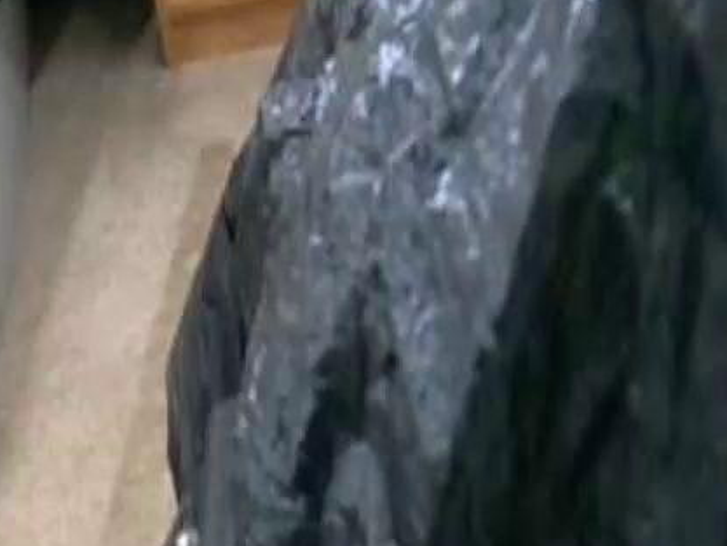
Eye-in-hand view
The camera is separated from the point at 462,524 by 61 mm.
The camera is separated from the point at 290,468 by 67 mm.
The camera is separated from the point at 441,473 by 60 mm.
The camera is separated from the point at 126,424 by 706 mm.
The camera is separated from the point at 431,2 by 71 mm.
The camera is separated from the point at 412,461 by 62 mm.
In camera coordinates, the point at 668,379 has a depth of 64 mm.
